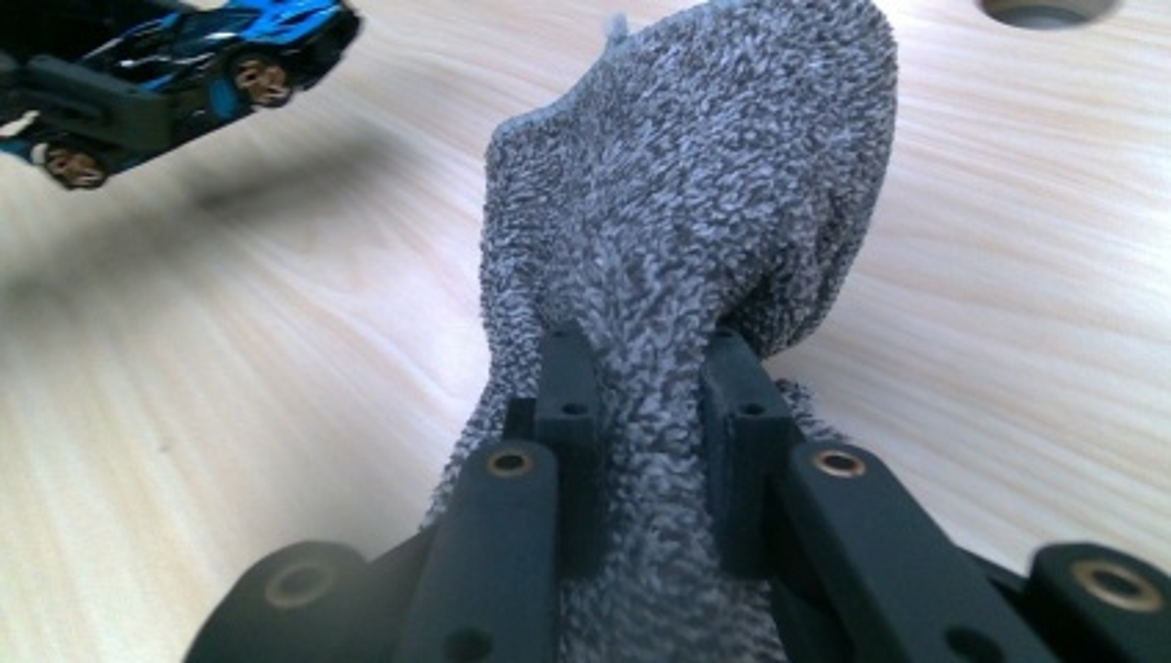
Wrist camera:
If I poke the car on its right side, will it slide toward the centre of the photo?
(A) no
(B) yes
Answer: (A) no
If the bronze-spoked wheel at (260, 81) were knocked straight sideways toward the farther of the photo's left and right edges, which edge would it head for, right or left?
(A) left
(B) right
Answer: (B) right
